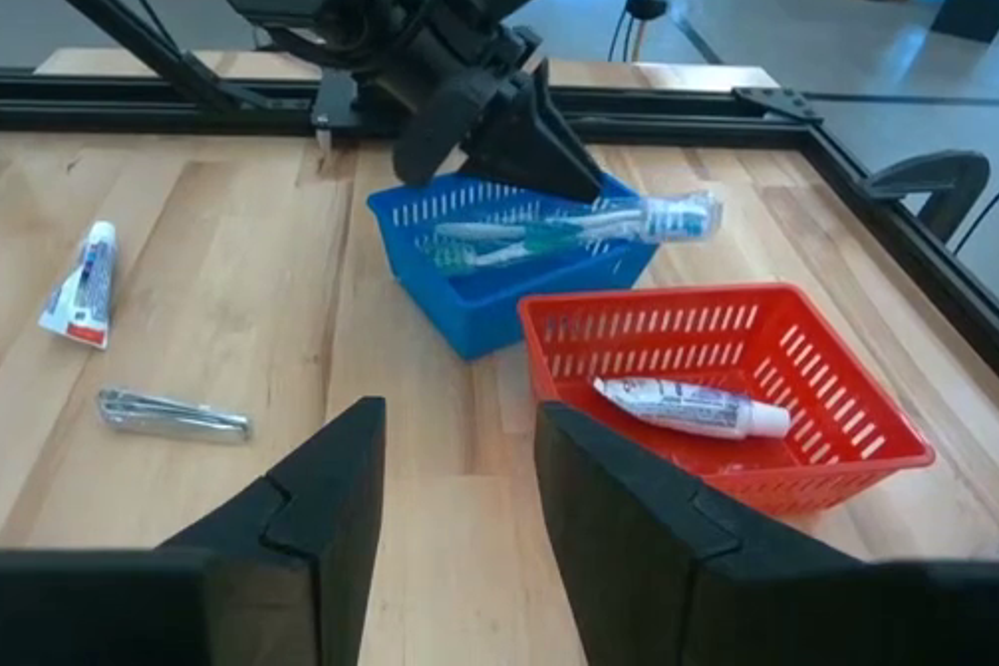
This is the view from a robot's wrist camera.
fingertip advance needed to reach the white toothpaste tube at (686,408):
7.4 inches.
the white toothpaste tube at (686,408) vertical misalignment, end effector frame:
Down by 4.0 inches.
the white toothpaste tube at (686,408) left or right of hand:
Right.
